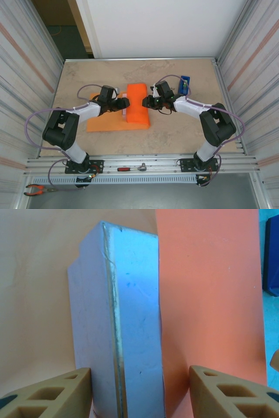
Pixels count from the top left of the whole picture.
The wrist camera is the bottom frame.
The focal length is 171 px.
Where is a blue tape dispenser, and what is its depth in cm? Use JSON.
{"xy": [271, 256], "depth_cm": 32.2}
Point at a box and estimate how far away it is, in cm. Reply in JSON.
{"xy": [130, 322], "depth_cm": 7.0}
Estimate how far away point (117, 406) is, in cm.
6.7
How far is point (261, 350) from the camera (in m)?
0.141
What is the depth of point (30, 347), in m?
0.108
